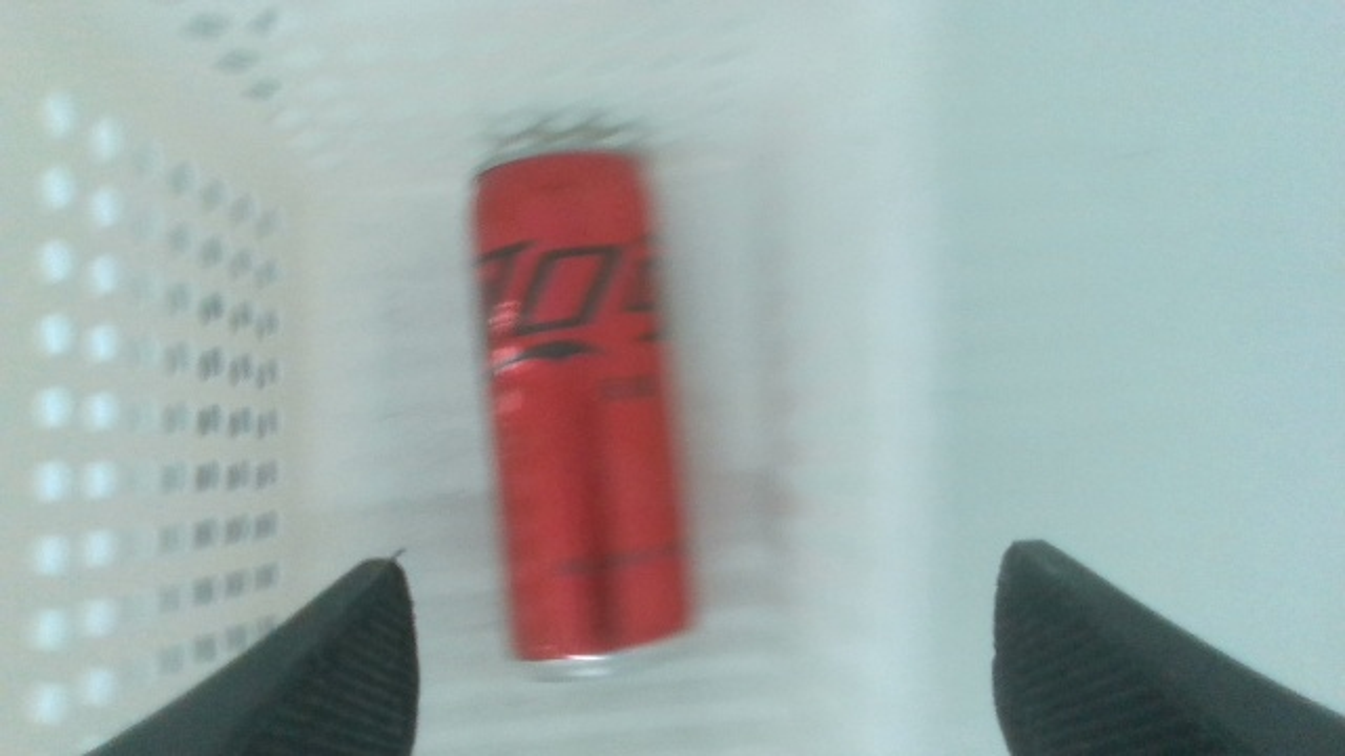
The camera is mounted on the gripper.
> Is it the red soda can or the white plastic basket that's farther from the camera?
white plastic basket
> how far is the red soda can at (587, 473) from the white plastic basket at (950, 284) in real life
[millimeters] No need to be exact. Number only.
154
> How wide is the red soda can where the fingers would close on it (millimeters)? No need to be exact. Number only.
46
